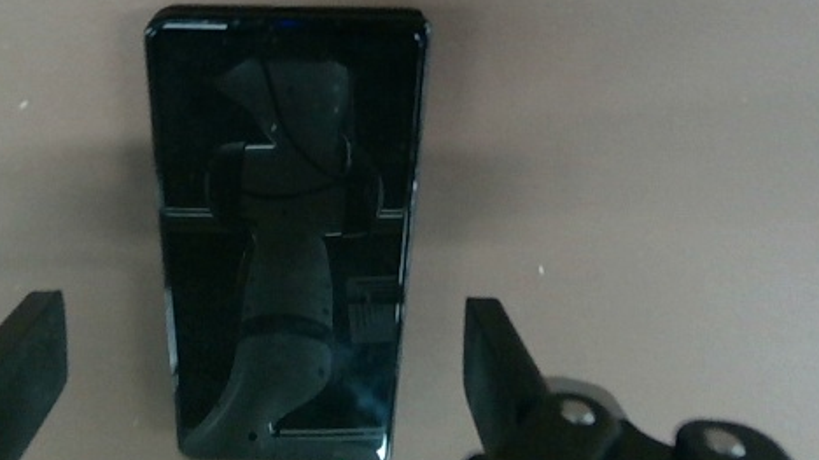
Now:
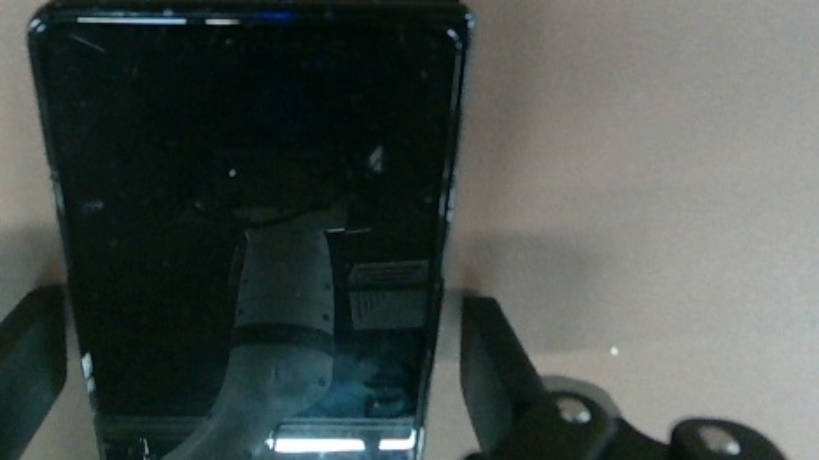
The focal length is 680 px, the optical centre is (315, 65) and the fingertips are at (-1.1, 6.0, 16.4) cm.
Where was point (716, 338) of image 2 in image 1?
[632, 272]
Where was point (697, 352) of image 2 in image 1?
[617, 284]
